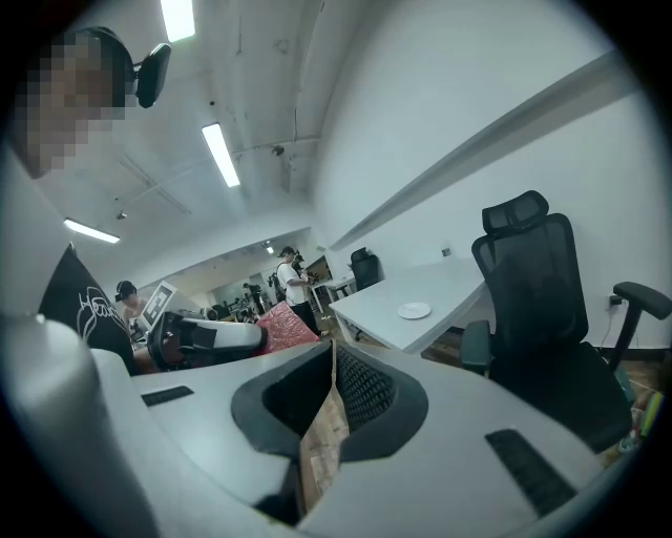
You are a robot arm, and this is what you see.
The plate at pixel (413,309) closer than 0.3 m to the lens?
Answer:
no
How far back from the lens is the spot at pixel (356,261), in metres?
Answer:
Its depth is about 2.380 m.
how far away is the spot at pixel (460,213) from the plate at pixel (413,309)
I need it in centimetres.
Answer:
That's roughly 84.9 cm.
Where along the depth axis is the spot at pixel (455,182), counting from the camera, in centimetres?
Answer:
Maybe 87.9 cm.
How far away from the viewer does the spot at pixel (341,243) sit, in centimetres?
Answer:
It's 308.1 cm away.
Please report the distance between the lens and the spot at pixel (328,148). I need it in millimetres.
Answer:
1989 mm, roughly.
